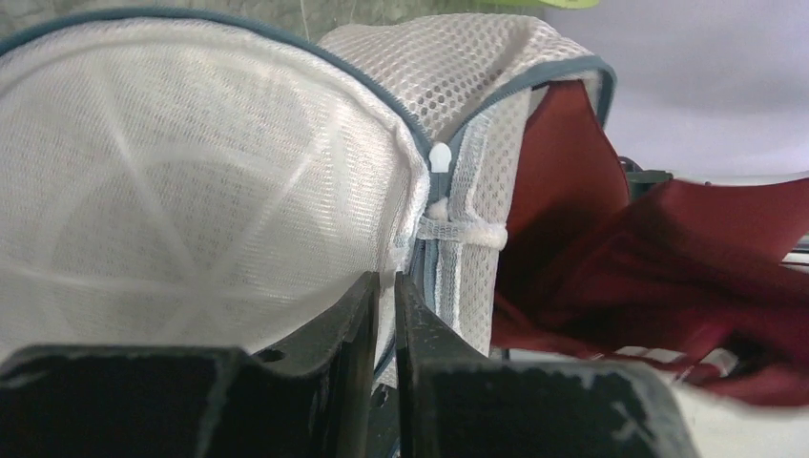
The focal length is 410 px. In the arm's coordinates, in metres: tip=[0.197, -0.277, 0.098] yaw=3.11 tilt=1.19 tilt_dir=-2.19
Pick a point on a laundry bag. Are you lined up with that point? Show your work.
Laundry bag: at (242, 164)
Where the gripper would land, going straight down: (386, 279)
Gap right in the image ≈ -0.042 m
Gap up in the image ≈ 0.038 m
Image right, in the arm's axes = (cos(yaw), sin(yaw)) = (cos(3.11), sin(3.11)) = (-1.000, 0.032)
Image up, in the arm's axes = (-sin(yaw), cos(yaw)) = (-0.032, -1.000)
Move = gap right * image right + gap up * image up = -0.042 * (-1.000, 0.032) + 0.038 * (-0.032, -1.000) = (0.041, -0.039) m
New position = tip + move = (0.197, -0.277) + (0.041, -0.039) = (0.238, -0.316) m
Distance to move = sqrt(0.041^2 + (-0.039)^2) = 0.057 m
Lined up (within 0.02 m)? 0.057 >= 0.02, so no
